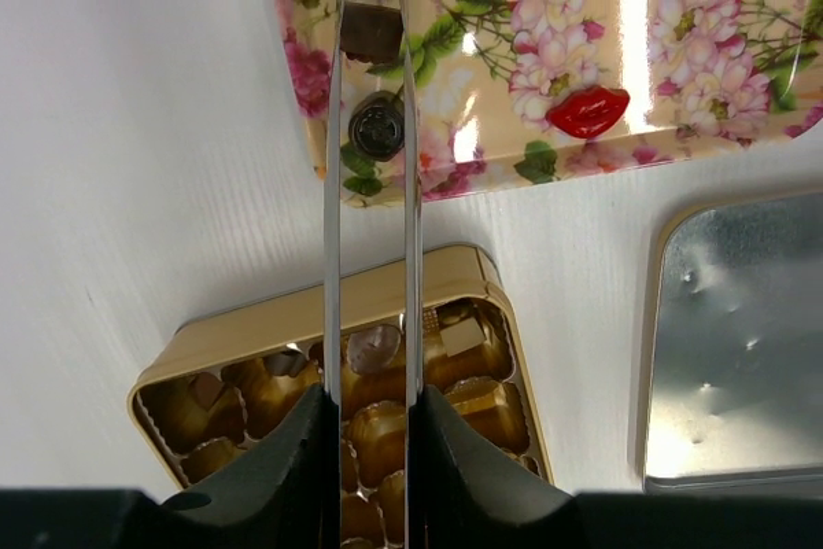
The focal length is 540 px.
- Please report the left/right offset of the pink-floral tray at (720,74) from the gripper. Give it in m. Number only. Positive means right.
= 0.14
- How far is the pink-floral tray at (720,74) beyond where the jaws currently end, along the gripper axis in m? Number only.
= 0.14
